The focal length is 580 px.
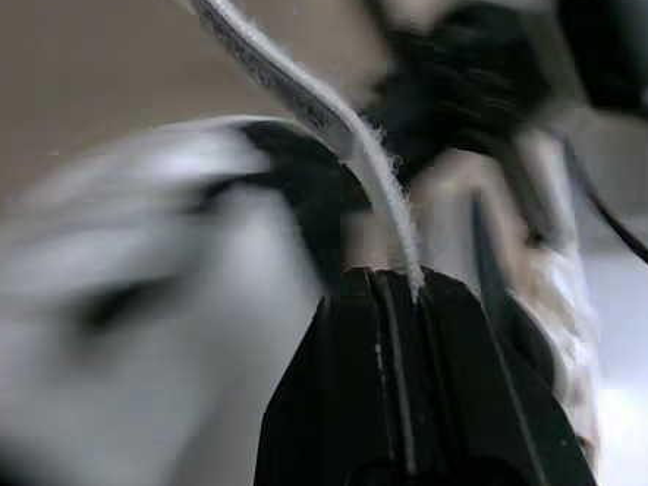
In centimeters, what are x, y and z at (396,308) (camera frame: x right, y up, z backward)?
(0.9, -0.9, -7.6)

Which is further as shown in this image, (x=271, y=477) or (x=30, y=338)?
(x=30, y=338)

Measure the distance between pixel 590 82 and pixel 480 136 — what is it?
3.9 cm

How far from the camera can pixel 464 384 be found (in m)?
0.062

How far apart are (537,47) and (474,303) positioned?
0.388 feet

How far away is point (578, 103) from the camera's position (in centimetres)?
16.9

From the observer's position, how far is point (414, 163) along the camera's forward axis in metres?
0.185

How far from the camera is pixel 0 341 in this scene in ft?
0.381

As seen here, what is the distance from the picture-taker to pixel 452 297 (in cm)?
7.7

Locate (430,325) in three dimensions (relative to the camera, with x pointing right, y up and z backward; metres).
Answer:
(0.013, -0.010, -0.071)

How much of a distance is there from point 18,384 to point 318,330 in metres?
0.074

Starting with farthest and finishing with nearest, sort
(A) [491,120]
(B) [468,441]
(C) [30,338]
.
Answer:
(A) [491,120], (C) [30,338], (B) [468,441]

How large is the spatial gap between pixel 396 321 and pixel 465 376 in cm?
1.3

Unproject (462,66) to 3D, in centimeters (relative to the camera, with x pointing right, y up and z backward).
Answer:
(4.3, 5.5, -17.7)

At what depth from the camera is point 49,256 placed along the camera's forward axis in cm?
12.4

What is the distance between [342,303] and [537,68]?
0.417ft

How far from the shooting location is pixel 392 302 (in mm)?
77

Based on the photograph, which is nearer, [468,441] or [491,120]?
[468,441]

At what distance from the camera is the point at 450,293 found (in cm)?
7.9

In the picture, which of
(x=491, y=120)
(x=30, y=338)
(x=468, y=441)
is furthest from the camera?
(x=491, y=120)

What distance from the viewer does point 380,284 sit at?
0.081 metres

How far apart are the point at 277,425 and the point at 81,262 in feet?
0.257
